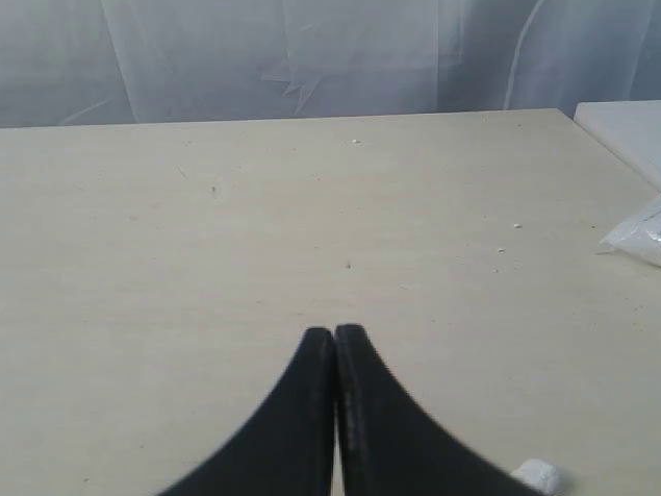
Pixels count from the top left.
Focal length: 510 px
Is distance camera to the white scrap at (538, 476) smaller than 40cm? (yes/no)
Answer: Yes.
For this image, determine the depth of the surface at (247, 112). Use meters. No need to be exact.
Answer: Approximately 0.77m.
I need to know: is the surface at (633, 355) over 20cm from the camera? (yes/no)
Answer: Yes.
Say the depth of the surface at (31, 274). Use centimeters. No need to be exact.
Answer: Approximately 42cm.
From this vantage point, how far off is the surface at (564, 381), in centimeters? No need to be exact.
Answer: Approximately 32cm.
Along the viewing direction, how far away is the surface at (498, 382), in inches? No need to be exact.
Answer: Approximately 13in.
